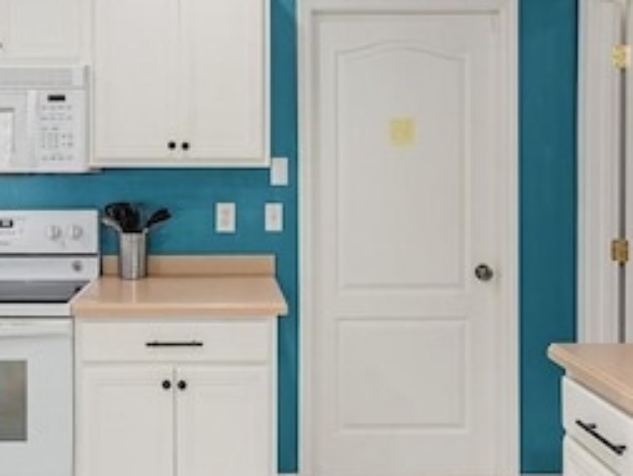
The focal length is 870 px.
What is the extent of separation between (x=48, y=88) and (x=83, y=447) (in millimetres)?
1319

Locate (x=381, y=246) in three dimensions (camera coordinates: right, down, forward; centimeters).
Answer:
(27, 3, 384)

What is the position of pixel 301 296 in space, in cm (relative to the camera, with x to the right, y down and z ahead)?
(-7, 24, 375)

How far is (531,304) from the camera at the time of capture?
385 cm

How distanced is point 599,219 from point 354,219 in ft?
3.29

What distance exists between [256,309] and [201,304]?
0.63 feet

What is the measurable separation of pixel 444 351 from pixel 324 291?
0.59 m

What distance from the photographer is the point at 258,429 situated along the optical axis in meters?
3.09

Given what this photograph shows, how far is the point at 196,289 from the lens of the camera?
10.9 ft

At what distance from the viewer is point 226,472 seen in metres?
3.09

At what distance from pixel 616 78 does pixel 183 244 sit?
1907mm

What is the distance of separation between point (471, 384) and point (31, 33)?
2.36 metres

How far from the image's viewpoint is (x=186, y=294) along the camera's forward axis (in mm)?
3207

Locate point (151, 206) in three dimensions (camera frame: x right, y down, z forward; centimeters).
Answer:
(-70, -13, 365)

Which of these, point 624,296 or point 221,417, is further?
point 624,296

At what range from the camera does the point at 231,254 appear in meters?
3.70

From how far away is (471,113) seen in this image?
3824 millimetres

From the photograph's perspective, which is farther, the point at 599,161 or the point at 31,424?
the point at 599,161

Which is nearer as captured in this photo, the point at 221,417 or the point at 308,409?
the point at 221,417

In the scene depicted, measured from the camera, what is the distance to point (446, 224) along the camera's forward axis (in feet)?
12.6

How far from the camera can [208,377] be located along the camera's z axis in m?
3.05
